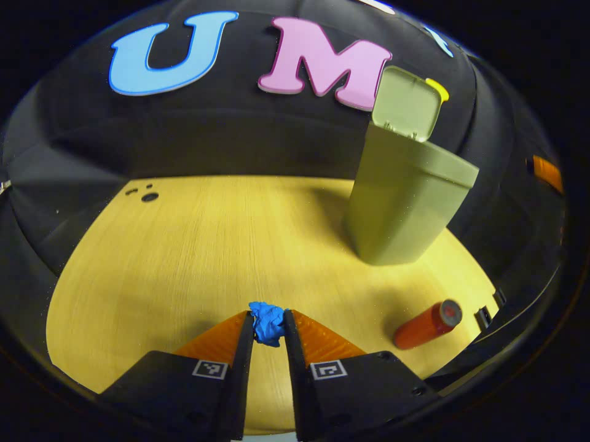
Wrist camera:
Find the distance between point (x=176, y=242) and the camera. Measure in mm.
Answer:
323 mm
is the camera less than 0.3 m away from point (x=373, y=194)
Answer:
no
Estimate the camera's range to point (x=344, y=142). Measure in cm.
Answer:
55.0 cm
